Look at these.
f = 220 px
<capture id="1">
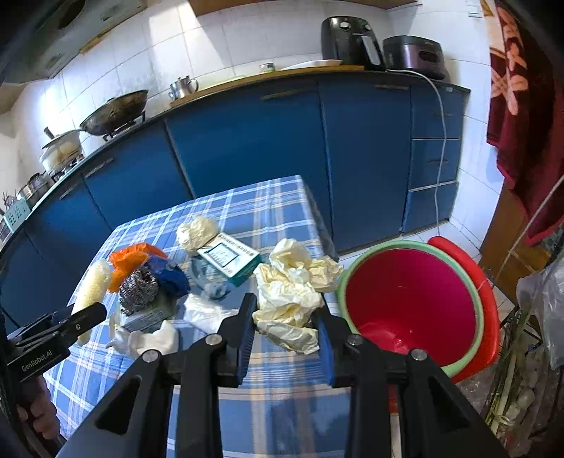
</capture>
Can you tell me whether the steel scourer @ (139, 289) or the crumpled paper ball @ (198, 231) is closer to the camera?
The steel scourer is closer.
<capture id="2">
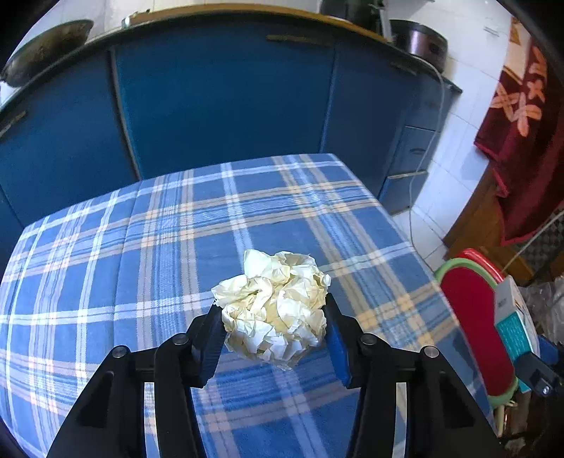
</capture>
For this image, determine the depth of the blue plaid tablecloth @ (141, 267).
Looks like 6.1in.
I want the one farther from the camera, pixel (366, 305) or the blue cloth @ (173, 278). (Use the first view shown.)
Looks like pixel (366, 305).
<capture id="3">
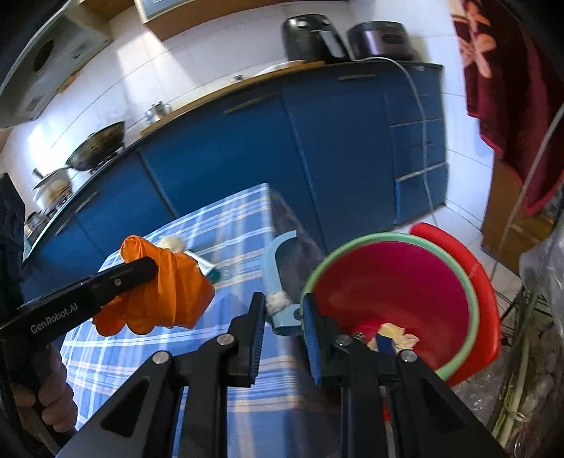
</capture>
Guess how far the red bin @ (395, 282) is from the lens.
About 13.8in from the camera.
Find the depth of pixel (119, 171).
I'd say 20.4in.
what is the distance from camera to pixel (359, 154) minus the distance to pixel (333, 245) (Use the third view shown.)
Close to -8.5in.
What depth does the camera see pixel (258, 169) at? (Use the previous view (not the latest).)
Around 10.0in.
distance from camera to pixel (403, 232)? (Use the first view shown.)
The depth is 38.4in.
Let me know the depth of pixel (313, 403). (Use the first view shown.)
Maybe 5.7in.
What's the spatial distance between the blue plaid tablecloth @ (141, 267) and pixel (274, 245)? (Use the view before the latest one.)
Around 4.5in, point to point.
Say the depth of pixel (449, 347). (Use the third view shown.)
Depth: 8.9in.
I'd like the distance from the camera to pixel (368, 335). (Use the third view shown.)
Looks like 16.6in.
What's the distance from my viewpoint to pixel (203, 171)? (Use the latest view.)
Around 23.9in.
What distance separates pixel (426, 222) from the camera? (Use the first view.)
It's about 37.6in away.
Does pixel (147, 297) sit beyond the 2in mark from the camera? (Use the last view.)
yes
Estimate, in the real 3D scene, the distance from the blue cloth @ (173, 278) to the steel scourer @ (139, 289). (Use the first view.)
Close to 2.1in.
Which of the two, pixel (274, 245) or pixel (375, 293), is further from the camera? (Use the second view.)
I think pixel (274, 245).
